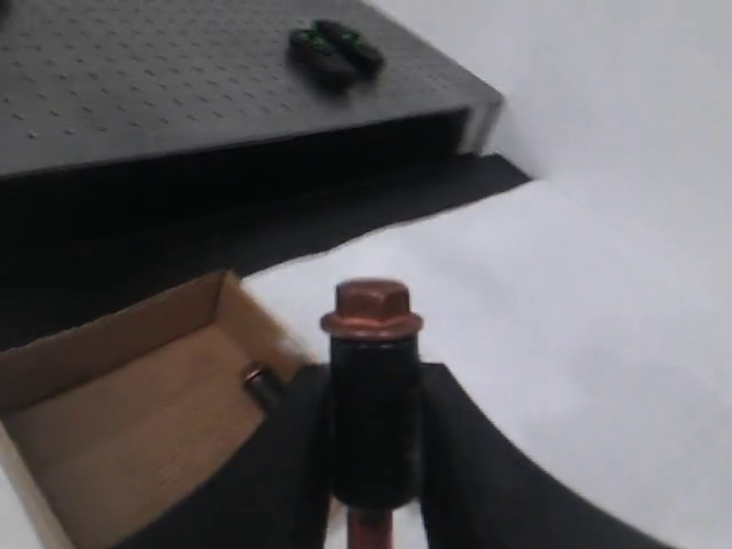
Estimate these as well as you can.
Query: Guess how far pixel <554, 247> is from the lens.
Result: 44cm from the camera.
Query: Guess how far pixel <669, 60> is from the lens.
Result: 55cm from the camera.
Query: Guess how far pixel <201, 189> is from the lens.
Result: 38cm from the camera.
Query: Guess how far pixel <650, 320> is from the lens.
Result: 42cm from the camera.
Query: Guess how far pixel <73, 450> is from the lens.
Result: 25cm from the camera.
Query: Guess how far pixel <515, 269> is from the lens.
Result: 41cm from the camera.
